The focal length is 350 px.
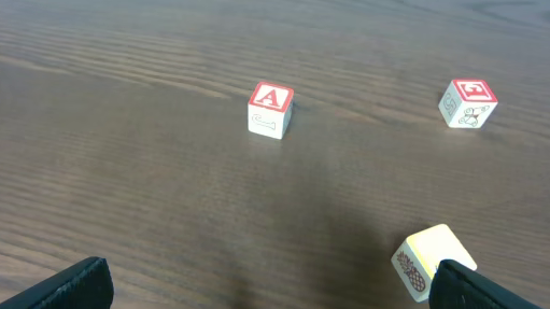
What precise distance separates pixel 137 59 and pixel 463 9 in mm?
406

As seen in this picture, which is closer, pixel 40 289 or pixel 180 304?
pixel 40 289

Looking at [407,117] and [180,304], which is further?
[407,117]

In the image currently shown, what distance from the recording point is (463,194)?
265mm

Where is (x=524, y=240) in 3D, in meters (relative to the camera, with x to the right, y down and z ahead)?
(0.173, 0.060, 0.243)

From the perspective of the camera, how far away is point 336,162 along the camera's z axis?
0.911 ft

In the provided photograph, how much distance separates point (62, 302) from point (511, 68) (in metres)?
0.440

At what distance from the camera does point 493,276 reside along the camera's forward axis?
225 mm

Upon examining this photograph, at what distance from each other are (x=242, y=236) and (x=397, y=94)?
0.205 meters

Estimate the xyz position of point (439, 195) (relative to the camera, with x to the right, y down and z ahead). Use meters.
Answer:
(0.123, 0.031, 0.263)

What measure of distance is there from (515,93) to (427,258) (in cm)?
24.5

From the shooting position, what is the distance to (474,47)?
39.4 centimetres

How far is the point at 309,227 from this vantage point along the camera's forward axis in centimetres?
23.9

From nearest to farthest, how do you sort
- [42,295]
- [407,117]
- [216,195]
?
[42,295] < [216,195] < [407,117]

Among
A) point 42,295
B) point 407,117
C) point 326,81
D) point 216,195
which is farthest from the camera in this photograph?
point 326,81

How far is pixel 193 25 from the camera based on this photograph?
1.291ft

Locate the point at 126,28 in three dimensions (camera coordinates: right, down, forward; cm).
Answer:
(-16.5, -13.9, 38.2)

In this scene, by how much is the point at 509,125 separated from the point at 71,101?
0.392 m

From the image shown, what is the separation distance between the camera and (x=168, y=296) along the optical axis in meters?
0.205

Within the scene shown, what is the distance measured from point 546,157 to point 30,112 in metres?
0.438

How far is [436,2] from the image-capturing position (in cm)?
45.9

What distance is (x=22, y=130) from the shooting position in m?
0.279

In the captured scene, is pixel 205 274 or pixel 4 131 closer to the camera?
pixel 205 274
